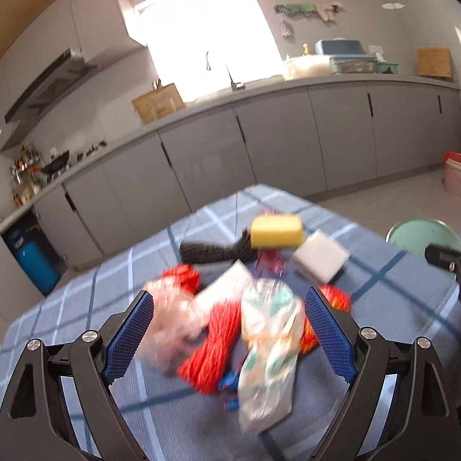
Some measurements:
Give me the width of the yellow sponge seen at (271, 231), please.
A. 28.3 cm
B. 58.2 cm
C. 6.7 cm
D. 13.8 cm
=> C.
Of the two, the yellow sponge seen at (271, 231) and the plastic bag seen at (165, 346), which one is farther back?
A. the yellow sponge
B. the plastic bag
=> A.
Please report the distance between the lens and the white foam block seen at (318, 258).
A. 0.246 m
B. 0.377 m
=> A.
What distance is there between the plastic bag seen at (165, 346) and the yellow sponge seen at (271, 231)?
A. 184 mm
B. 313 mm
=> A.
